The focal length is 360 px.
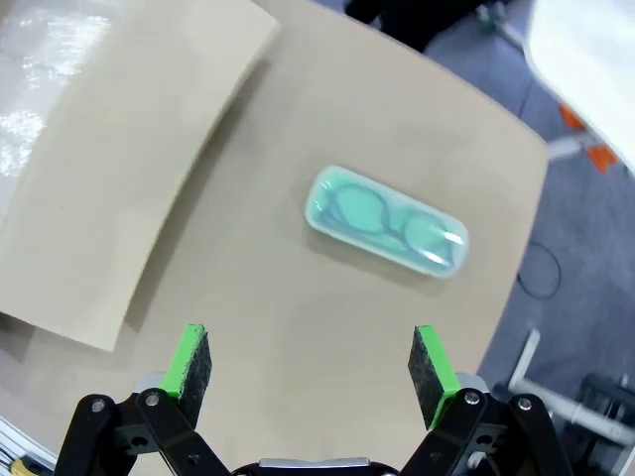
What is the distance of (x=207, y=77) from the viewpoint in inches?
10.79

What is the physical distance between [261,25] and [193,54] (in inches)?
2.88

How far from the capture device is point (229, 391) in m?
0.322

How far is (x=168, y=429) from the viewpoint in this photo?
78mm

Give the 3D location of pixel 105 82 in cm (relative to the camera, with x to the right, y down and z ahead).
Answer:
(-16.6, -12.7, 22.7)

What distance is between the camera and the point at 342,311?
340mm

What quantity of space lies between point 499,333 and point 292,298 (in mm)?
1417

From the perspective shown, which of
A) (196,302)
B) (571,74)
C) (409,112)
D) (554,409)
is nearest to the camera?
(196,302)

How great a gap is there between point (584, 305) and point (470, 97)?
174.9 centimetres

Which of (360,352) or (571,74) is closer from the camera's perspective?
(360,352)

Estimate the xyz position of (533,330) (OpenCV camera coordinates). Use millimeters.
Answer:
(1007, 401, 1447)

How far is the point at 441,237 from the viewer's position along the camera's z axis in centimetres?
33.0

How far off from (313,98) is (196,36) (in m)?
0.131

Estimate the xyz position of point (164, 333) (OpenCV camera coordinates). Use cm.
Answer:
(-14.6, 8.4, 31.4)

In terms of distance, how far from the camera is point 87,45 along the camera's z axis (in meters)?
0.293

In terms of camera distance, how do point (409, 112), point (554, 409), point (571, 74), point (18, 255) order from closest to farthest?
point (18, 255)
point (409, 112)
point (571, 74)
point (554, 409)

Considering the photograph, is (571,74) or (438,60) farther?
(438,60)

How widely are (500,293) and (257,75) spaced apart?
0.351 m

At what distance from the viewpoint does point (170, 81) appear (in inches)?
10.11

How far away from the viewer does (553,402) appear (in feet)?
3.556

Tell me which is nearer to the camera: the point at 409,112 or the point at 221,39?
the point at 221,39

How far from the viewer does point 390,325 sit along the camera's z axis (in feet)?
1.140

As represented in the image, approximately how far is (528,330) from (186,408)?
5.685 feet
